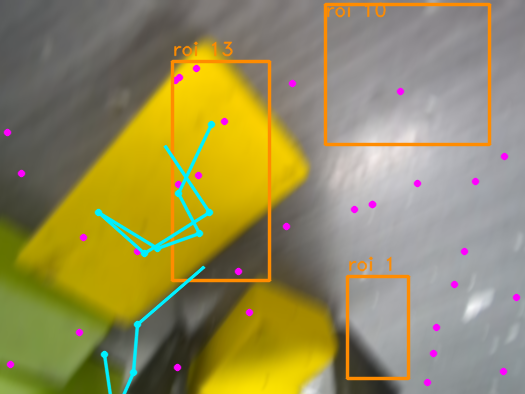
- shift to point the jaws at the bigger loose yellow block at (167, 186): 0.7 inches to the left, 2.6 inches up
